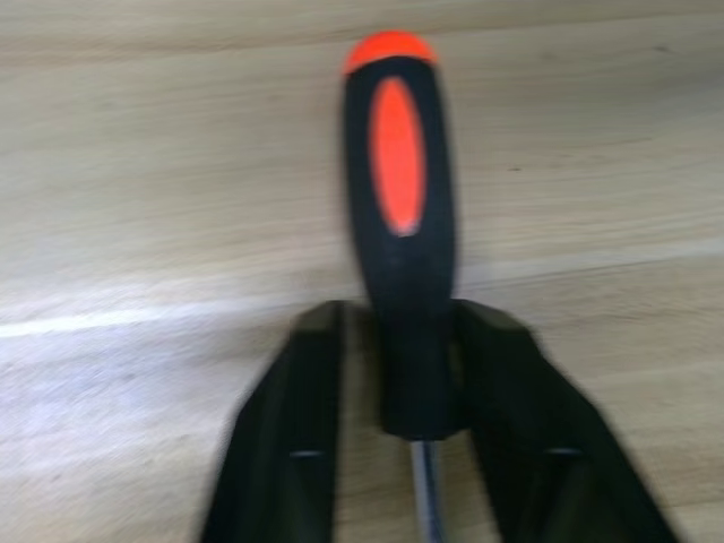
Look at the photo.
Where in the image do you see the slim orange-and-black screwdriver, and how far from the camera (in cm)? 402,226, 9.1 centimetres
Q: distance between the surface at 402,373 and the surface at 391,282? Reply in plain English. Looks like 1.9 centimetres.
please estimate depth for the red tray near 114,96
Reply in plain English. I can't tell, because I don't see any red tray.
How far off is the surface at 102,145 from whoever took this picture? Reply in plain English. Its depth is about 11.1 centimetres.
